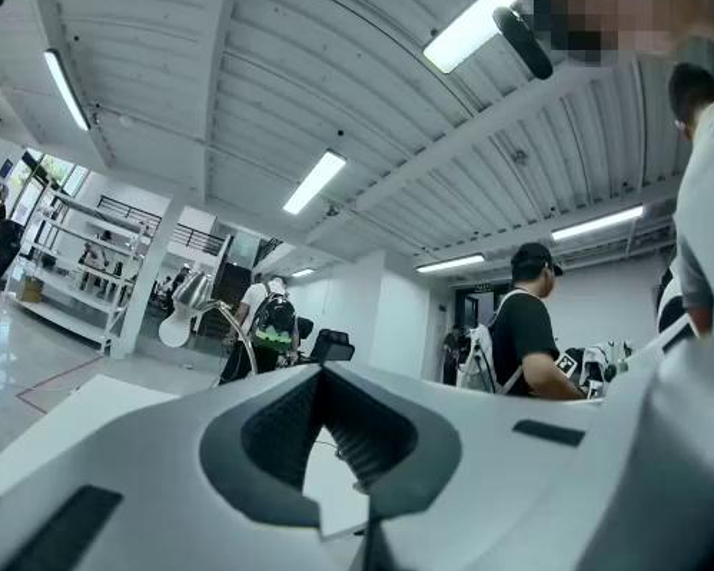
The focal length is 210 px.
Find the distance between the surface at column 395, row 126 and the camera.
A) 1.64 meters
B) 2.46 meters
C) 1.09 meters
D) 0.72 meters

A

Find the distance between the surface at column 441, row 213 and the camera.
A) 2.88 meters
B) 6.22 meters
C) 13.42 meters

A

Find the distance between the surface at column 465, row 205 and the camera.
A) 2.60 meters
B) 4.24 meters

A

Find the distance between the surface at column 253, row 145 and the camera.
A) 4.67 meters
B) 2.98 meters
C) 1.21 meters
D) 1.90 meters

D

Find the distance between the surface at column 188, row 186 and the camera.
A) 1.20 meters
B) 5.81 meters
C) 0.55 meters
D) 2.64 meters

D

